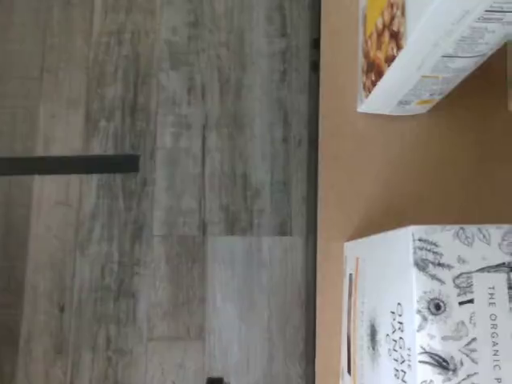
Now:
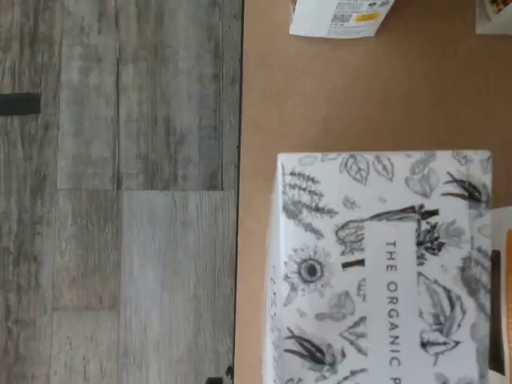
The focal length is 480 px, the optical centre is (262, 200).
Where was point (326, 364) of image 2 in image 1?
[450, 370]
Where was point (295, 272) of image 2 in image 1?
[426, 308]
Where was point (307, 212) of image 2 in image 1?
[432, 266]
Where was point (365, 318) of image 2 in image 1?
[475, 338]
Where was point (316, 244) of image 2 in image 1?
[440, 288]
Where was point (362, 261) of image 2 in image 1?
[472, 300]
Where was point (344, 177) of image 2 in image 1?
[457, 242]
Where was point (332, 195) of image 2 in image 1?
[449, 255]
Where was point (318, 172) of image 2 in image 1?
[438, 239]
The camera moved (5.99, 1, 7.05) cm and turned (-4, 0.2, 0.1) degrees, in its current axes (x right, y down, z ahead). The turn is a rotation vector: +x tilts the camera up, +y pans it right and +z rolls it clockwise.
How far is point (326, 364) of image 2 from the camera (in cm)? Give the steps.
Match in image 1: (450, 370)
Lens distortion: small
Corrected for the turn = (450, 370) rotated by (4, -0.2, -0.1) degrees = (444, 333)
Parallax in x = 444 - 326 = 118 px
Pixels from centre = 444 - 262 = 182 px
Depth = (focal length * move right - pixels from centre * move ahead) / parallax = (480 * 5.99 - 182 * 7.05) / 118 = (2875.2 - 1283.1) / 118 = 1592.1 / 118 = 13.5 cm
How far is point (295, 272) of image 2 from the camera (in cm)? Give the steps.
Match in image 1: (426, 308)
Lens distortion: small
Corrected for the turn = (426, 308) rotated by (4, -0.2, -0.1) degrees = (422, 273)
Parallax in x = 422 - 295 = 127 px
Pixels from centre = 422 - 262 = 160 px
Depth = (focal length * move right - pixels from centre * move ahead) / parallax = (480 * 5.99 - 160 * 7.05) / 127 = (2875.2 - 1128) / 127 = 1747.2 / 127 = 13.8 cm
